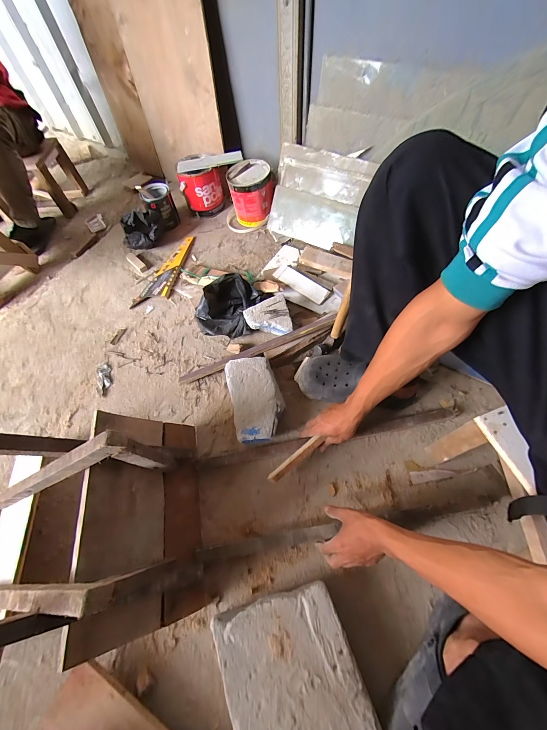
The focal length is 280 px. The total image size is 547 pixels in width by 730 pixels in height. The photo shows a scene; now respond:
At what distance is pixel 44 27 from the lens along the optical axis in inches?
40.59

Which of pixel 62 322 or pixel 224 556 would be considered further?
pixel 62 322

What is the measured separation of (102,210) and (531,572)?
1.637 m

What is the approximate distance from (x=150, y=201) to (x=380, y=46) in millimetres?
788

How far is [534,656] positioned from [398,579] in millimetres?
330

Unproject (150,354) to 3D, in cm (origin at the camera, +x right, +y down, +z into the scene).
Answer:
(-35.6, -3.1, 80.8)

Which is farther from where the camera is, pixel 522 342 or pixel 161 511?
pixel 161 511

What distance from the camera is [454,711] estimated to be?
33.4 cm

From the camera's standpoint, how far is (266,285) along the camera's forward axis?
0.842 metres

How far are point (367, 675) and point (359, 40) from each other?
1.430m

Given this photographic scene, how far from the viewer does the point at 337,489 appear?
60.4 centimetres

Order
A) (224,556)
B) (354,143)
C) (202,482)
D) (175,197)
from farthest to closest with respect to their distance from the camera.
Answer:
(175,197), (354,143), (202,482), (224,556)

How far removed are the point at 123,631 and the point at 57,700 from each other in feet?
0.640

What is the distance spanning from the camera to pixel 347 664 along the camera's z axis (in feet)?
1.406

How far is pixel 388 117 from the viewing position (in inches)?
30.55

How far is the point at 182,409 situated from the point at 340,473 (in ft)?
1.374

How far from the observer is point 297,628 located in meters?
0.450

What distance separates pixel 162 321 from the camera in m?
0.865

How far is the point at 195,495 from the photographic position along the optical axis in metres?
0.612

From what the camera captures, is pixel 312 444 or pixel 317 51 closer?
pixel 312 444

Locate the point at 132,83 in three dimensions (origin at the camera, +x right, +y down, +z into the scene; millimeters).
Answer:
(-509, -1011, 1003)

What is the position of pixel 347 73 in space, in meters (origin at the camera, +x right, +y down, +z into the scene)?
(0.208, -0.818, 0.782)

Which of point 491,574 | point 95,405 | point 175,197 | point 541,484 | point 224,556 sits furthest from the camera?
point 175,197
